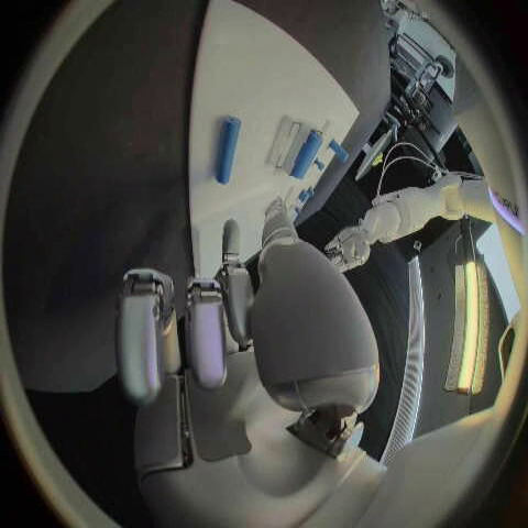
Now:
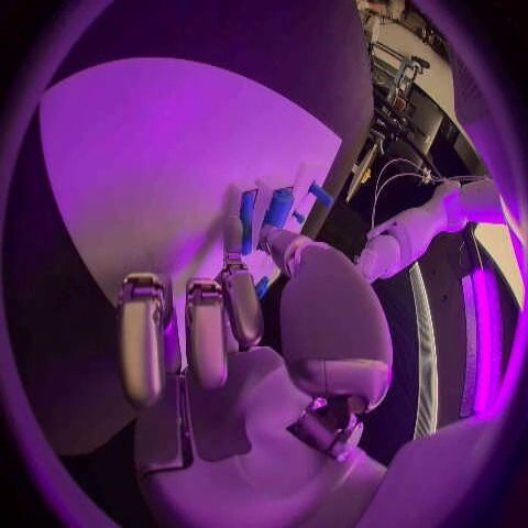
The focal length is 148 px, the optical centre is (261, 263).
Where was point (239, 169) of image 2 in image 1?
[291, 107]
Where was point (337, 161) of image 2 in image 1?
[352, 130]
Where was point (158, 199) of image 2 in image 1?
[247, 103]
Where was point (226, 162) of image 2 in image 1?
[286, 98]
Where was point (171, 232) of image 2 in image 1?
[244, 131]
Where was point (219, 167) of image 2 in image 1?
[282, 100]
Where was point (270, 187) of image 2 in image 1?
[308, 126]
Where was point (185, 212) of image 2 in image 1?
[256, 121]
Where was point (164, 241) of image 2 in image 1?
[238, 136]
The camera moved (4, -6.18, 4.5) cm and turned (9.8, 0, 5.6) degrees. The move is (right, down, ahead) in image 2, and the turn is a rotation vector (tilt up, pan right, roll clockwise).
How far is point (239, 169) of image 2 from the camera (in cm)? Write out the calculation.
In image 1: (291, 107)
Lens distortion: too large to triangulate
Estimated depth ≈ 11.2 cm
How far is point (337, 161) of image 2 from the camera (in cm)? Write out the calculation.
In image 1: (352, 130)
Lens distortion: too large to triangulate
Estimated depth ≈ 30.3 cm
